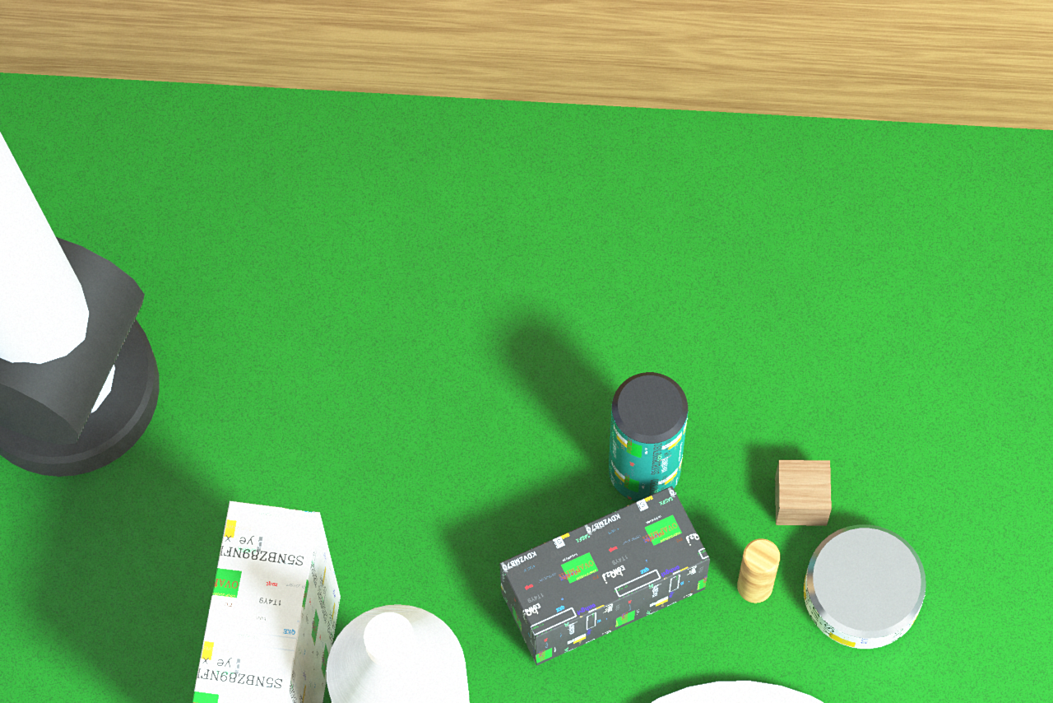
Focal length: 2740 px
camera depth of the can at <647, 435> (feet): 6.2
sensor-to-box at <604, 575> distance (feet): 6.3
the surface at <608, 567> z distance from camera (feet): 6.3
